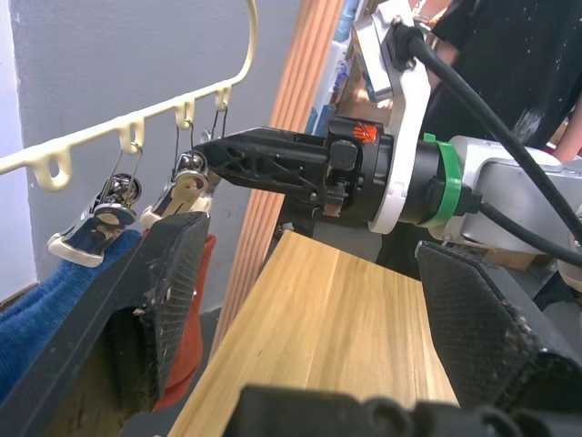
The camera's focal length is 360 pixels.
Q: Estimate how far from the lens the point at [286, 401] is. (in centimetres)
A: It's roughly 4.2 centimetres from the lens.
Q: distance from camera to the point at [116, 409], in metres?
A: Approximately 0.063 metres.
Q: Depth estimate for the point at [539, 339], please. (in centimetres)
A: Close to 6.0 centimetres.
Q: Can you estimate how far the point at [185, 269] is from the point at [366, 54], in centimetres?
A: That's roughly 11.9 centimetres.
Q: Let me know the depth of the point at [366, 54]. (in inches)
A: Its depth is about 5.8 inches.
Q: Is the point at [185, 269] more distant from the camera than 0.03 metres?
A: yes
